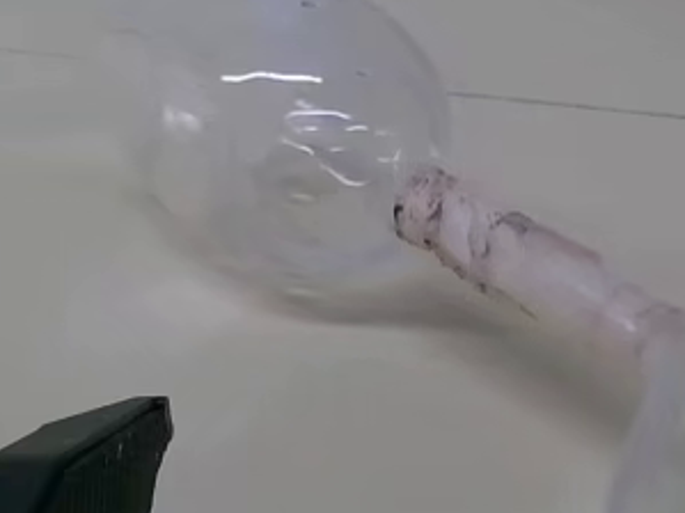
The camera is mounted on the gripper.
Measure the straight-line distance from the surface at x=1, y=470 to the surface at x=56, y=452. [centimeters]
0.5 cm
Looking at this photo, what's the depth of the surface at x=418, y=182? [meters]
0.220 m
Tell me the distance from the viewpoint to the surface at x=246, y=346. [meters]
0.212 m
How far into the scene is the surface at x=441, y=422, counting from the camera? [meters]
0.189 m
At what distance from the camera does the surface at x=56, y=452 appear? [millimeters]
77 mm
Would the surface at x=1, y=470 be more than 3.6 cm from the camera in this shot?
yes
